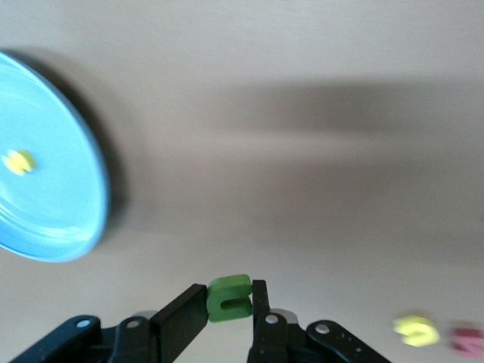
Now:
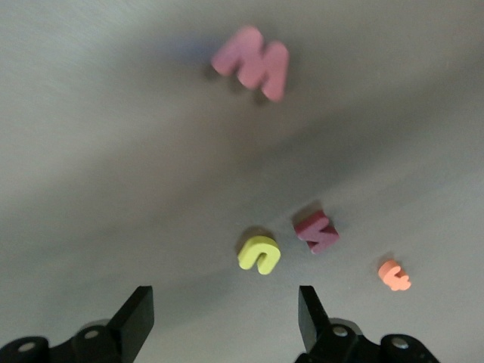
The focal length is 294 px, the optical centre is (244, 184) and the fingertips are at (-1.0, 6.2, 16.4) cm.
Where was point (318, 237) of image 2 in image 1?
[470, 347]
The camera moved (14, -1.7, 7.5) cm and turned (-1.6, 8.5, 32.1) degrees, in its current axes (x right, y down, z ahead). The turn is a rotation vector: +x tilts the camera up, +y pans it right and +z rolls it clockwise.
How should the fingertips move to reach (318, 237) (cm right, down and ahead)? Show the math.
Same point in image 1: (470, 347)
Lens distortion: small
Corrected for the turn = (470, 347) rotated by (1.6, -8.5, -32.1) degrees = (449, 204)
Shift in x = 449 - 318 = 131 px
Pixels from centre = 449 - 244 = 205 px
Depth = (focal length * move right - pixels from centre * move ahead) / shift = (294 * 14 - 205 * 7.5) / 131 = (4116 - 1537.5) / 131 = 2578.5 / 131 = 19.7 cm
Right of the camera = (x - centre x) * depth / focal length = (318 - 244) * 19.7 / 294 = 5.0 cm
Down from the camera = (y - centre y) * depth / focal length = (237 - 184) * 19.7 / 294 = 3.6 cm
From the fingertips = (right, down, depth) - fingertips = (5.0, 3.6, 19.7) - (-1.0, 6.2, 16.4) = (6.0, -2.6, 3.3) cm
Between the fingers? no
